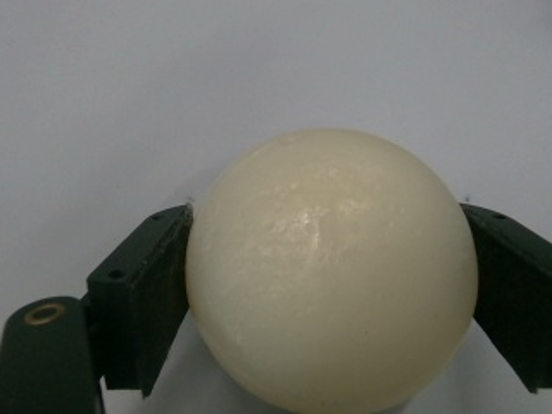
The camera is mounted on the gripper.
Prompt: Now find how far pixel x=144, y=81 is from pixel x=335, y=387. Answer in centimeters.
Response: Approximately 12.4 cm.

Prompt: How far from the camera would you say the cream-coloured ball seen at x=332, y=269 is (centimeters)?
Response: Estimated at 7.0 cm.

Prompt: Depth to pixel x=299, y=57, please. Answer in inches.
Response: The depth is 5.7 in.

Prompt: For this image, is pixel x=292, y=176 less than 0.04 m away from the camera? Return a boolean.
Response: false

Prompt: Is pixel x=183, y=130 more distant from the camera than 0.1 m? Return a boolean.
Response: true

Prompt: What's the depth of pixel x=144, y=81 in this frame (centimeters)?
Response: Roughly 14.1 cm.

